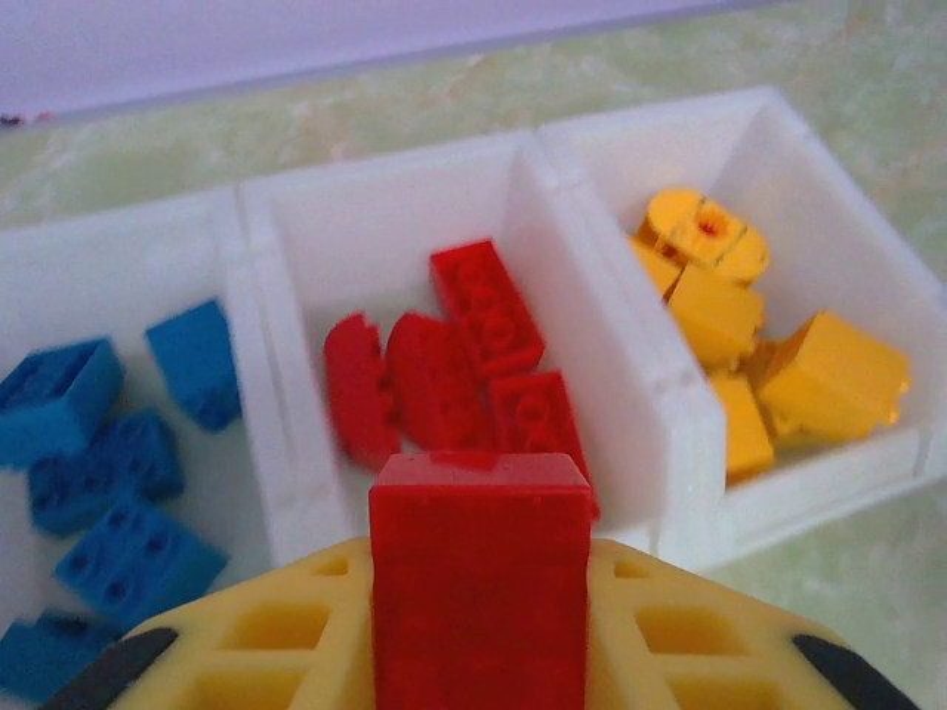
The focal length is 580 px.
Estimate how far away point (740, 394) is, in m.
0.239
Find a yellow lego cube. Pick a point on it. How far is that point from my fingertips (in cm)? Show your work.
Where the fingertips would meet: pixel (480, 536), depth ≈ 9.5 cm
Yellow lego cube: pixel (836, 380), depth ≈ 21.9 cm
Ahead = object depth - fingertip depth = 21.9 - 9.5 = 12.4 cm
Right of the fingertips ≈ 13.7 cm
Down from the fingertips ≈ -2.0 cm
Distance = √(ahead² + right² + down²) = √(12.4² + 13.7² + (-2.0)²) = 18.6 cm
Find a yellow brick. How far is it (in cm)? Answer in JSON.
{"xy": [750, 454], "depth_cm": 22.6}
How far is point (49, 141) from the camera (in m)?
0.328
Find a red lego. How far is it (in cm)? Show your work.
Position in the image: (481, 299)
Edges: (457, 324), (518, 294)
Apparent size = √((518 - 457)² + (324 - 294)²) = 68 px
True size ≈ 3.2 cm
Depth = focal length × true size / apparent size = 580 × 3.2 / 68 = 27.3 cm
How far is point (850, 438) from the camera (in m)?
0.231
